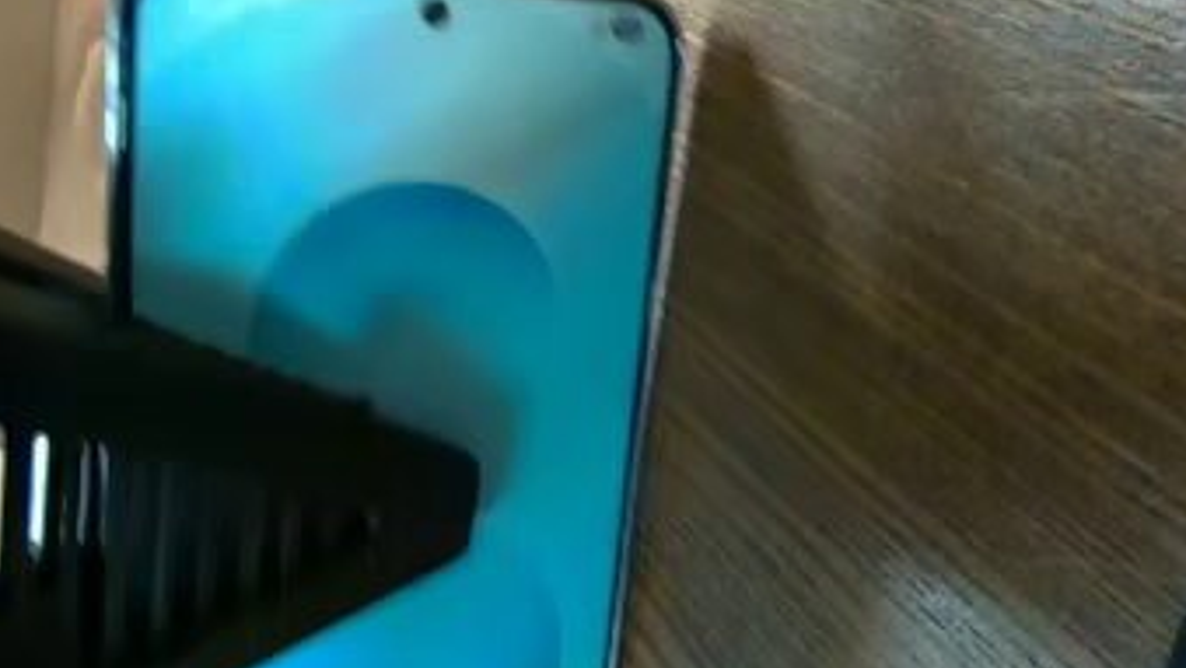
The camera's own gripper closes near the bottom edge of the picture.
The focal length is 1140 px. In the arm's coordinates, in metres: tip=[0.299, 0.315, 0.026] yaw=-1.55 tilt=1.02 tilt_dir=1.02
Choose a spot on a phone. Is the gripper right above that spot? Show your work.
Phone: pixel (393, 124)
Spot straight below the gripper: (954, 591)
Error right in the image ≈ -0.045 m
Error up in the image ≈ 0.051 m
Image right, in the arm's axes = (cos(yaw), sin(yaw)) = (cos(-1.55), sin(-1.55)) = (0.021, -1.000)
Image up, in the arm's axes = (-sin(yaw), cos(yaw)) = (1.000, 0.021)
Move = error right × image right + error up × image up = -0.045 × (0.021, -1.000) + 0.051 × (1.000, 0.021) = (0.050, 0.046) m
New position = tip + move = (0.299, 0.315) + (0.050, 0.046) = (0.349, 0.361) m
Length of the move = √(0.050² + 0.046²) = 0.068 m
Lined up (within 0.02 m)? 0.068 ≥ 0.02, so no
